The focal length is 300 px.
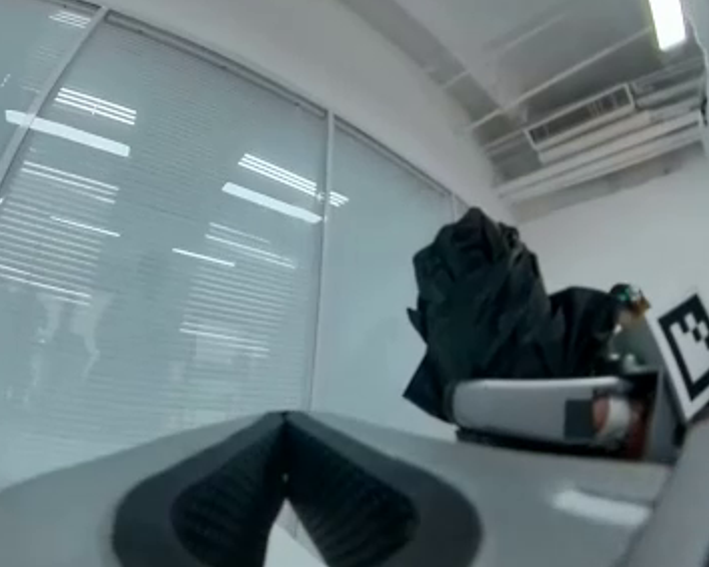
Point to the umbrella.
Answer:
(485, 301)

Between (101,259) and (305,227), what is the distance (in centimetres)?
92.9

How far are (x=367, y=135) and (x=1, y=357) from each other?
7.344ft

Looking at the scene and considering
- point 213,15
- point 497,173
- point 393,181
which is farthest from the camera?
point 497,173

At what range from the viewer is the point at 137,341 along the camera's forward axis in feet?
2.73

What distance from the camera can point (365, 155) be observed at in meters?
1.93

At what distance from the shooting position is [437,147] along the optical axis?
275.4 centimetres

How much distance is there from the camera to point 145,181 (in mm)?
910

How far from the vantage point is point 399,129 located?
2.32m

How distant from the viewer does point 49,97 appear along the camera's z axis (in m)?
0.62

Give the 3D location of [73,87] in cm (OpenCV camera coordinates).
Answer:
(-104.4, -79.0, 70.1)

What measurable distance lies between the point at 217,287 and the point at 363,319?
2.686 feet

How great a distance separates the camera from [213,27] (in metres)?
1.24

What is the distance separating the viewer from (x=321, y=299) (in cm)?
144.9

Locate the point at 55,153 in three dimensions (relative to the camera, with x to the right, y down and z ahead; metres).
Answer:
(-1.018, -0.467, 0.662)

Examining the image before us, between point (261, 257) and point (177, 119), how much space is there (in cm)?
72.4

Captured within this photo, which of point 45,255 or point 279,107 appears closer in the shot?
point 45,255

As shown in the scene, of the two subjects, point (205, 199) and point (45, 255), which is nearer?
point (45, 255)
